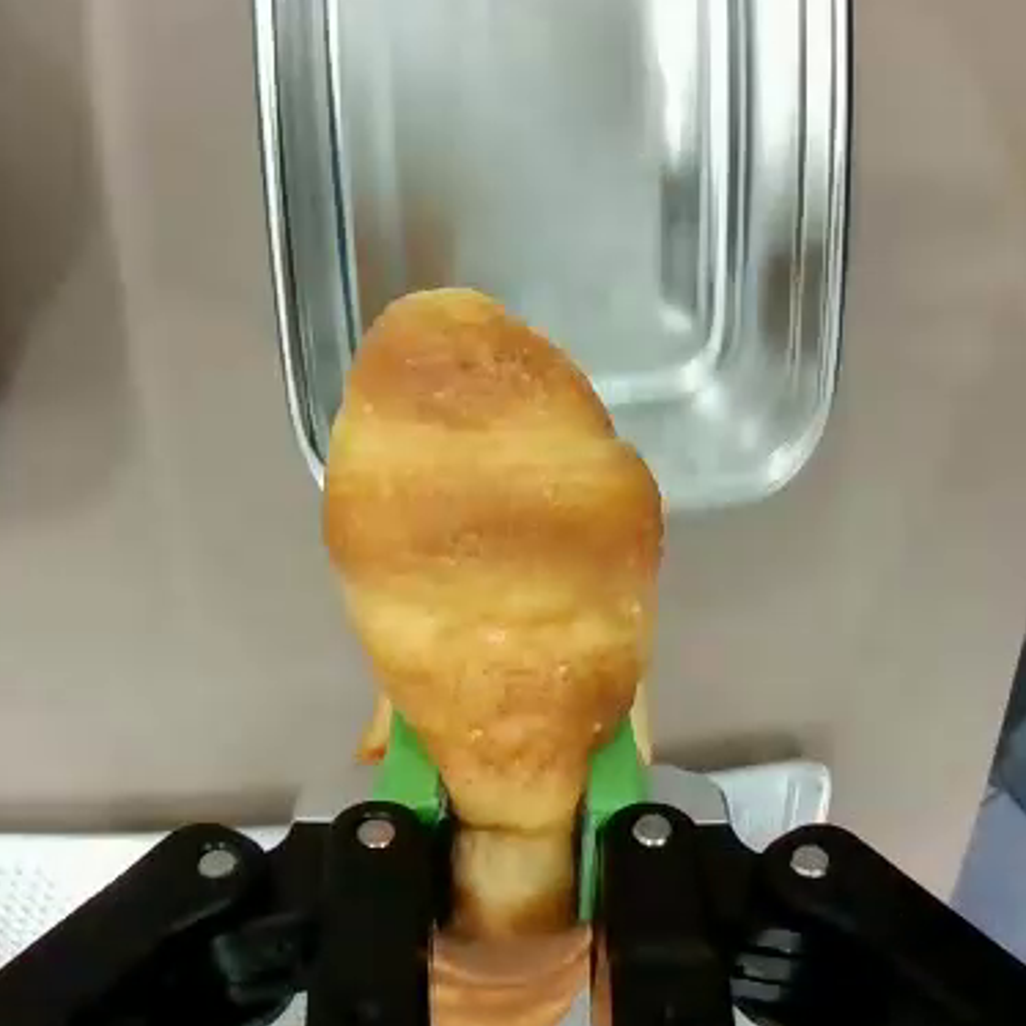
**Question:** What's the camera depth reading for the croissant near (489, 511)? Round it. Answer in a sentence.
**Answer:** The camera sees the croissant near (489, 511) at a depth of 4 inches.

**Question:** narrower than 3 inches, the croissant near (489, 511)?
**Answer:** yes

